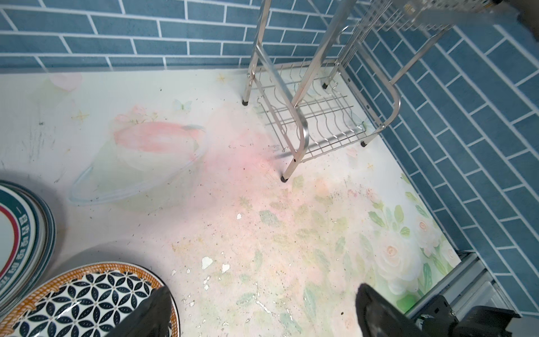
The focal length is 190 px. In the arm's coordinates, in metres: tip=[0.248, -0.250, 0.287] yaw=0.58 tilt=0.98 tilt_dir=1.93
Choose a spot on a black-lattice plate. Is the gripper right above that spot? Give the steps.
Black-lattice plate: pixel (73, 297)
Spot straight below the gripper: (215, 285)
Gap right in the picture: about -0.190 m
Gap up in the picture: about -0.013 m
Picture right, in the arm's axes = (cos(yaw), sin(yaw)) = (cos(0.58), sin(0.58)) = (0.836, 0.548)
Picture up, in the arm's axes = (-sin(yaw), cos(yaw)) = (-0.548, 0.836)
Move = gap right * picture right + gap up * picture up = -0.190 * (0.836, 0.548) + (-0.013) * (-0.548, 0.836) = (-0.152, -0.115) m
Goal = tip + move = (0.248, -0.250) + (-0.152, -0.115) = (0.096, -0.365) m
Length of the move = sqrt((-0.152)^2 + (-0.115)^2) = 0.191 m
Lined up (within 0.02 m)? 0.191 >= 0.02, so no
